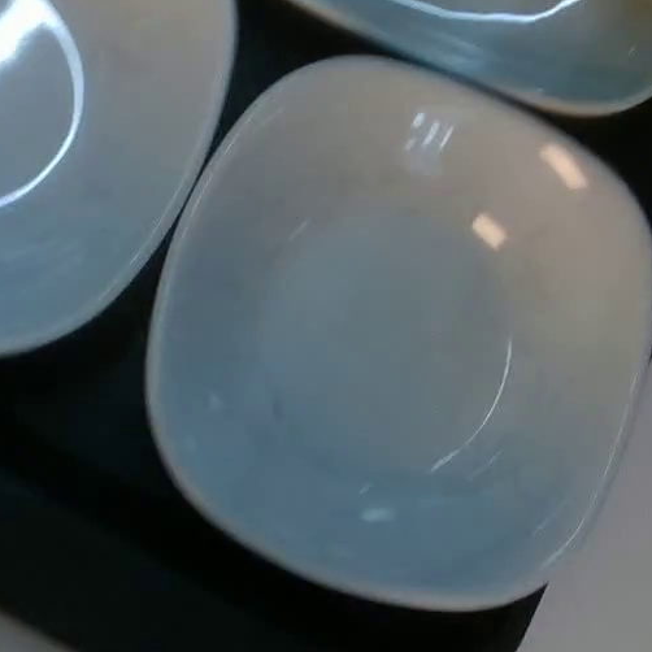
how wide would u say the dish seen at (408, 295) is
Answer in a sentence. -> It's about 5.0 inches across.
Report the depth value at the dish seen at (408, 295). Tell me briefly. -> Around 12.3 inches.
